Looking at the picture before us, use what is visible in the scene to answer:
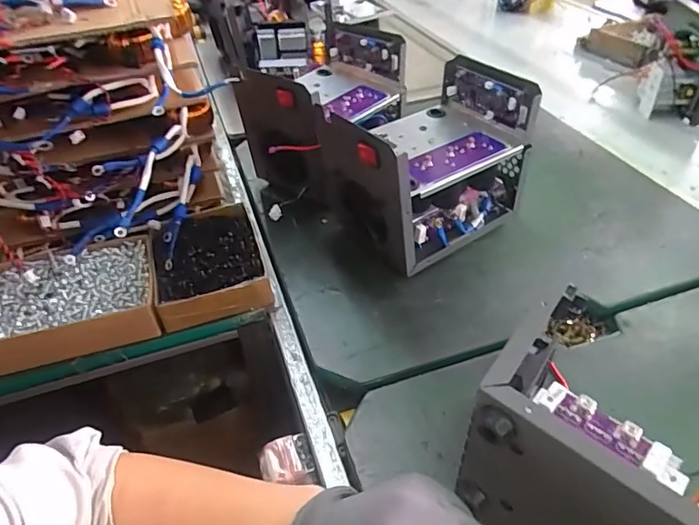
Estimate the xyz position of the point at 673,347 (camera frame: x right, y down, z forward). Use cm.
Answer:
(34.9, 9.1, 53.6)

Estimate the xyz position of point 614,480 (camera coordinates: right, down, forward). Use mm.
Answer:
(156, 128, 292)

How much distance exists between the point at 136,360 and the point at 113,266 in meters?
0.121

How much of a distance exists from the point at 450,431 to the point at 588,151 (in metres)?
0.599

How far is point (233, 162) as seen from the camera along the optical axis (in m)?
0.884

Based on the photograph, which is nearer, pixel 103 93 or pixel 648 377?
pixel 648 377

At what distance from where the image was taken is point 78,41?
55.5cm

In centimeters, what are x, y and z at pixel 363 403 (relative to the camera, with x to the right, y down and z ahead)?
(1.4, 14.1, 50.1)

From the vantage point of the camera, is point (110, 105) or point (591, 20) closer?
point (110, 105)

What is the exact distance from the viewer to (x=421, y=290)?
0.614m

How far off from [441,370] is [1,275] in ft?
1.769

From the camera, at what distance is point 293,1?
1.265m

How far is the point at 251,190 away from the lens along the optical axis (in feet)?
2.615

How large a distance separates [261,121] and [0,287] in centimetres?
39.3

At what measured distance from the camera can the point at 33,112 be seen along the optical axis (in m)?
0.619

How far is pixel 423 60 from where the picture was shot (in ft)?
4.331

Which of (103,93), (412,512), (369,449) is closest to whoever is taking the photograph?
(412,512)

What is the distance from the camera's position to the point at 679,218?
69.9 centimetres

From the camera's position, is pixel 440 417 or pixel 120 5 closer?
pixel 440 417

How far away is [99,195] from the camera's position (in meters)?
0.648

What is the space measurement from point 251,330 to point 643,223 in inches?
21.92

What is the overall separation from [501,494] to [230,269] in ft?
1.303

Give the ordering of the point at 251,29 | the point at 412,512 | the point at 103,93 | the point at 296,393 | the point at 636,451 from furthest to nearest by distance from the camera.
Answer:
the point at 251,29, the point at 103,93, the point at 296,393, the point at 636,451, the point at 412,512
